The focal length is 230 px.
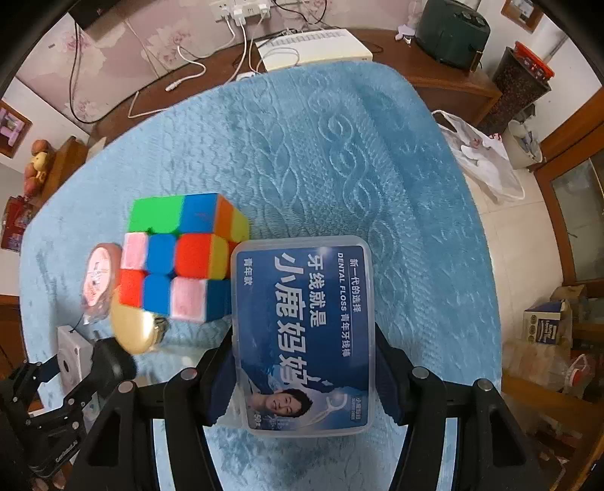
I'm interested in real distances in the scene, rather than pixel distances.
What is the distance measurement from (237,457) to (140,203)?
0.178m

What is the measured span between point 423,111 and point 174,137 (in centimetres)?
20.8

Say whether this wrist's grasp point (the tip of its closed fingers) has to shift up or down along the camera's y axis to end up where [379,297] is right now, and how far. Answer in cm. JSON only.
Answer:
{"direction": "up", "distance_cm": 1.9}

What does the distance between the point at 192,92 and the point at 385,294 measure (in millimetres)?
798

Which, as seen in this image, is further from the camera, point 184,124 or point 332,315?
point 184,124

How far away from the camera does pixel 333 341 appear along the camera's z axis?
8.9 centimetres

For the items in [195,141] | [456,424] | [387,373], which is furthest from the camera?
[195,141]

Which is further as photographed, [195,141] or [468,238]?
[195,141]

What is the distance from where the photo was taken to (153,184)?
0.149m

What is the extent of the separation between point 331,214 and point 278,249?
0.056 meters

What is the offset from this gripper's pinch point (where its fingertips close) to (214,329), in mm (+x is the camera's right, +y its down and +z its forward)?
(-58, 3, 5)

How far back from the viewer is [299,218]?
0.138 metres

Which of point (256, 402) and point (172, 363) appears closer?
point (256, 402)

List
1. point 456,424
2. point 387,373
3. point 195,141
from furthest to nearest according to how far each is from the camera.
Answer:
point 195,141 > point 456,424 > point 387,373

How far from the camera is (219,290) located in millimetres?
94

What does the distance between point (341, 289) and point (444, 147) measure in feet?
0.459

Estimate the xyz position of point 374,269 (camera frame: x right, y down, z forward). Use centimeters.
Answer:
(4.0, 0.1, 13.1)

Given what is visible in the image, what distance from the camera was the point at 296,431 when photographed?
0.084 metres

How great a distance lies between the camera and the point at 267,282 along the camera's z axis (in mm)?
92

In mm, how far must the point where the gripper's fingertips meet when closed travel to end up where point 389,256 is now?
64

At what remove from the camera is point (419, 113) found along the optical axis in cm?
14.0

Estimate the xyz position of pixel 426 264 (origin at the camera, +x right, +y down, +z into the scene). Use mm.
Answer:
(73, -2, 129)

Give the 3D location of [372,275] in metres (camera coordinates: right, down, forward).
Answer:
(0.027, 0.004, 0.093)

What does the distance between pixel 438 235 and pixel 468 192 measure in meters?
0.047

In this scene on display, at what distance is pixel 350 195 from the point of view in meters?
0.137

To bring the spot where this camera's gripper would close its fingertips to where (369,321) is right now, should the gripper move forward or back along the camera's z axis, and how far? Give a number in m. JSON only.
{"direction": "back", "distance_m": 0.039}

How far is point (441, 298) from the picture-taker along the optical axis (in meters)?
0.126
